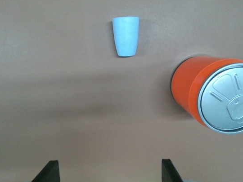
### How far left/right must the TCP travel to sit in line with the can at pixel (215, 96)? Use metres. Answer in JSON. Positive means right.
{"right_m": 0.220}

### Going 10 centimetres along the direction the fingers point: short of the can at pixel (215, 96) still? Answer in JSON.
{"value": true}

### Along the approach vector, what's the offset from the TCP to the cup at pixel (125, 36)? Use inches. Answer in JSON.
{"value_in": 13.4}

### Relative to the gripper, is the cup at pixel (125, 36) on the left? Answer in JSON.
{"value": false}

